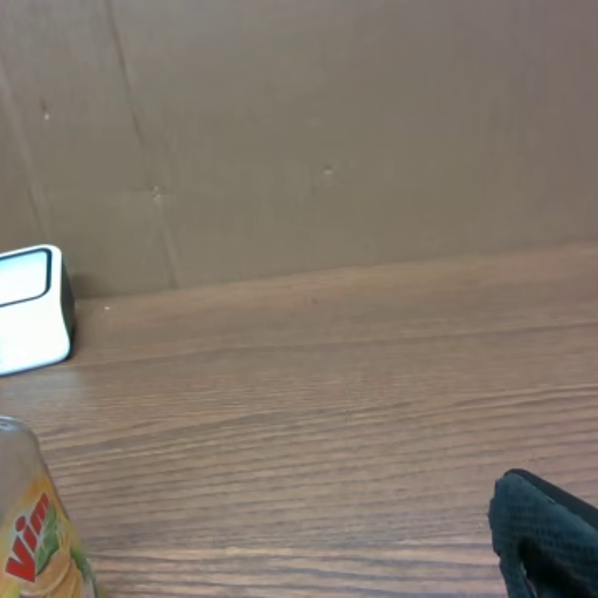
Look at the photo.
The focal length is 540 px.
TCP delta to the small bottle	Left: 86 millimetres / down: 112 millimetres / forward: 78 millimetres
